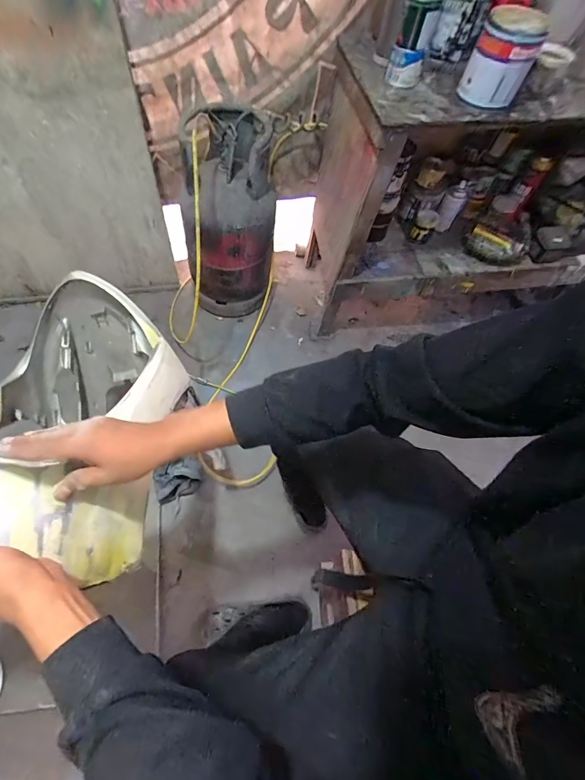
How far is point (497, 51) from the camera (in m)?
0.686
